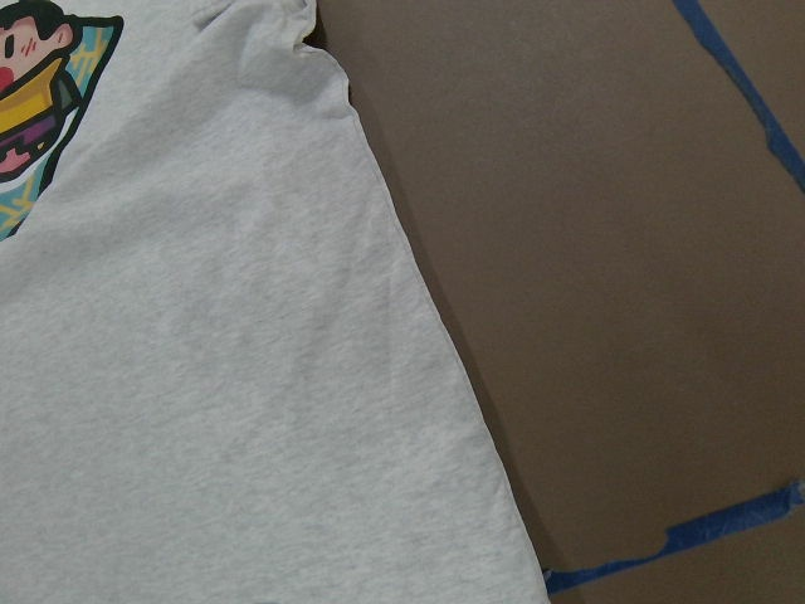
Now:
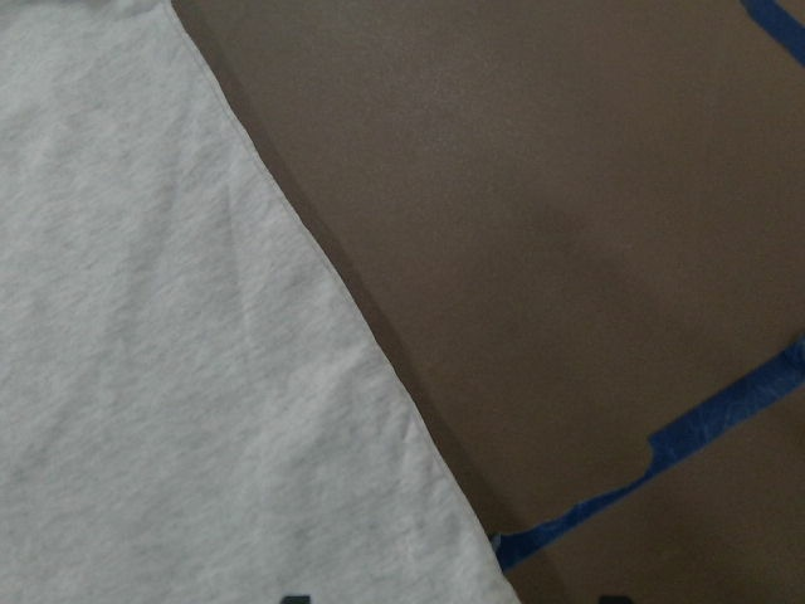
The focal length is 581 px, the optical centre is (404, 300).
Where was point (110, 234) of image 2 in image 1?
[299, 296]
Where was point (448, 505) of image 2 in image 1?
[519, 546]
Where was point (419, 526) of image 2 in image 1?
[496, 554]
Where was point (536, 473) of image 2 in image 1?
[582, 536]
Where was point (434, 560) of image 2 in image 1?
[504, 578]
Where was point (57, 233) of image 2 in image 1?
[260, 287]
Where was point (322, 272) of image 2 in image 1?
[452, 363]
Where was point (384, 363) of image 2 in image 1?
[488, 438]
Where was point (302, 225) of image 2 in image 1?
[441, 322]
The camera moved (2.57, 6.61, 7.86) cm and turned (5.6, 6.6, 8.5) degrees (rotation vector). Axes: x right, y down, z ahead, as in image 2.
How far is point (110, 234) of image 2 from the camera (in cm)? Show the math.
Same point in image 1: (299, 296)
Lens distortion: small
Without the rotation = (299, 296) rotated by (-5.6, -6.6, -8.5) degrees = (232, 375)
Disparity in y = 375 − 234 = 141 px
Pixels from centre = 375 − 300 = 75 px
Depth = (focal length × move down − pixels from centre × move ahead) / disparity = (581 × 6.61 − 75 × 7.86) / 141 = (3840.41 − 589.5) / 141 = 3250.91 / 141 = 23.1 cm
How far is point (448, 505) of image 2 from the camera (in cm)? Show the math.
Same point in image 1: (519, 546)
Lens distortion: small
Without the rotation = (519, 546) rotated by (-5.6, -6.6, -8.5) degrees = (495, 594)
Disparity in y = 594 − 505 = 89 px
Pixels from centre = 594 − 300 = 294 px
Depth = (focal length × move down − pixels from centre × move ahead) / disparity = (581 × 6.61 − 294 × 7.86) / 89 = (3840.41 − 2310.84) / 89 = 1529.57 / 89 = 17.2 cm
